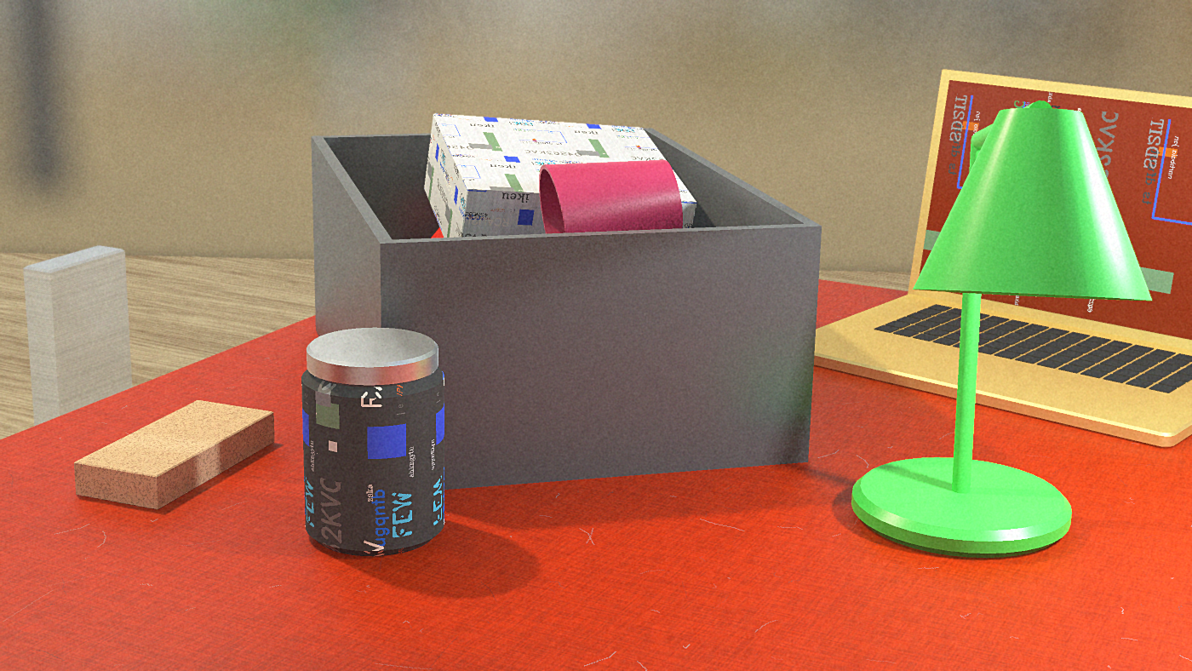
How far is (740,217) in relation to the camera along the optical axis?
52.30 inches

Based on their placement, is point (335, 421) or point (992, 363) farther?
point (992, 363)

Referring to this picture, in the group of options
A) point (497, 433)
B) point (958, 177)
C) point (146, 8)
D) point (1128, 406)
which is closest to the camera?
point (497, 433)

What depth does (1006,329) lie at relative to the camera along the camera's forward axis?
1540mm

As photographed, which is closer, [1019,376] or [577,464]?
[577,464]

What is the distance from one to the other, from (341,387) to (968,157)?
2.541 ft

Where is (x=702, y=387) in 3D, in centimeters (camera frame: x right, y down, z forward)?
(7.3, 3.5, 120.8)

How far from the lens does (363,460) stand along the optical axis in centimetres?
104.7

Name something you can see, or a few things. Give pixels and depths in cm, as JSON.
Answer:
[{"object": "box", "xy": [174, 454], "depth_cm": 116.6}, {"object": "laptop", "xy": [1052, 339], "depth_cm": 151.4}]

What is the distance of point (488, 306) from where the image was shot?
45.35 inches

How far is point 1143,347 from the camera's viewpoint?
4.899 ft

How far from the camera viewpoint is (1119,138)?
152.3 cm

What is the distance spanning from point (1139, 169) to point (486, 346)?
66.0cm

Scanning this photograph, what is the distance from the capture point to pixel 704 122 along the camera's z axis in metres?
4.89

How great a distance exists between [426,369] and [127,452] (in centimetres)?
24.3

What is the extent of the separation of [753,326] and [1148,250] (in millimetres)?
481

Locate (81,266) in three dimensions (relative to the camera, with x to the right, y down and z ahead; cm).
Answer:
(-86.8, -11.6, 298.4)

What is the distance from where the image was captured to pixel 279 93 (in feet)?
16.00
